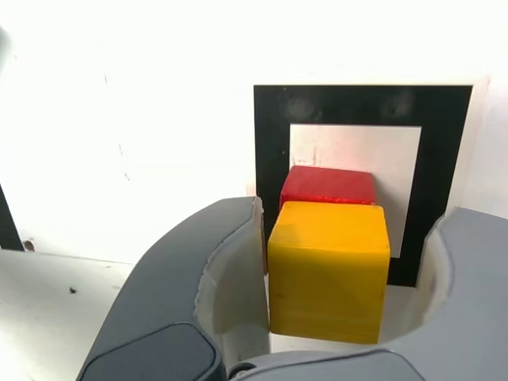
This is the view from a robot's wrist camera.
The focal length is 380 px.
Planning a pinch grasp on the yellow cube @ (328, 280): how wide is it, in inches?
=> 1.5 in
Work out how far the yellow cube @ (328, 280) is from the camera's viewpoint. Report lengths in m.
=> It's 0.124 m away.
